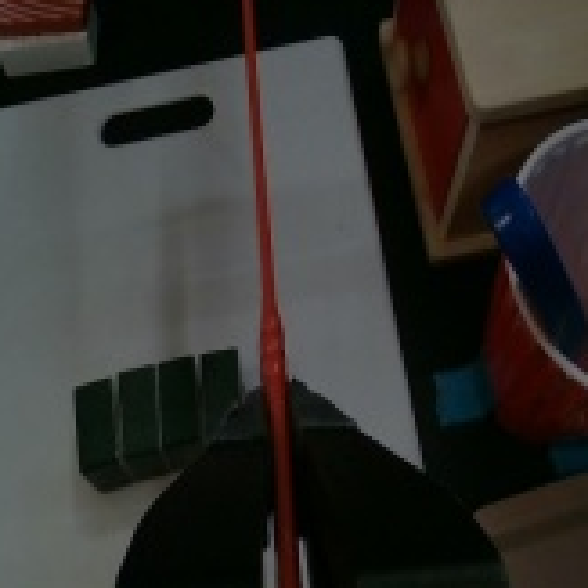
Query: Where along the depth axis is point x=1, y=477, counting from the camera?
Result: 31.4 centimeters.
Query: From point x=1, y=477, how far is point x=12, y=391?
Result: 4.1 centimeters.
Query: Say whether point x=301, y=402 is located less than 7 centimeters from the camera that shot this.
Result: Nope.
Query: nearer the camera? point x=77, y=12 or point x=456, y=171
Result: Point x=456, y=171.
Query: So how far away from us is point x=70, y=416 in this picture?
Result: 32.6 centimeters.
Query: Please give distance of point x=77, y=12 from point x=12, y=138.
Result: 8.2 centimeters.
